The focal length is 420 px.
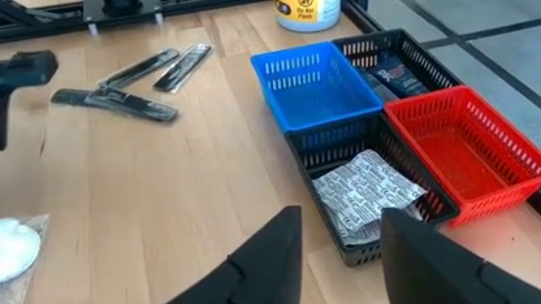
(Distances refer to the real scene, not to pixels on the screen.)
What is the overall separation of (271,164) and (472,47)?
208.6 cm

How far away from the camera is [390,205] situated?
0.382 meters

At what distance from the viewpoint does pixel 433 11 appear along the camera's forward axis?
248.8cm

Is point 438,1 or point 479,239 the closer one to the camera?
point 479,239

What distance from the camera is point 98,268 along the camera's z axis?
0.395m

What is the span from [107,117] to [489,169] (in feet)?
1.530

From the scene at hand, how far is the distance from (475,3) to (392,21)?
0.611 meters

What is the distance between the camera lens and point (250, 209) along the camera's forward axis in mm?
433

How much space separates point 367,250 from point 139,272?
0.671 feet

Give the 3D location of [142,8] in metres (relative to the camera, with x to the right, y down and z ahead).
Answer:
(-0.214, -0.243, 0.734)

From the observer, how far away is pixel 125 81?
61.1 centimetres

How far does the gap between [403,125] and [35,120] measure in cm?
45.7

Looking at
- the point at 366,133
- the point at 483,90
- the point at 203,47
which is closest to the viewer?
the point at 366,133

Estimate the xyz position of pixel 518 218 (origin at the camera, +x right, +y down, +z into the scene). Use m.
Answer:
(0.248, 0.067, 0.400)

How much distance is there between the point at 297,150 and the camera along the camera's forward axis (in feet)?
1.441

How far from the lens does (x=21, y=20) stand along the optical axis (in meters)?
0.697

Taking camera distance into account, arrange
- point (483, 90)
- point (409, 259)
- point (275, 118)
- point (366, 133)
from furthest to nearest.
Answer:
point (483, 90) → point (275, 118) → point (366, 133) → point (409, 259)

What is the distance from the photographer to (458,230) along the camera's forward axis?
39.5cm

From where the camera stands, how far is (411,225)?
9.0cm

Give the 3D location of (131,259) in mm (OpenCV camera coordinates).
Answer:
(-127, 99, 400)

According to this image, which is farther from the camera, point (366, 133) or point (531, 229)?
point (366, 133)

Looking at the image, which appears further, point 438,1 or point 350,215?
point 438,1

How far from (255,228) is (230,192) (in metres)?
0.055
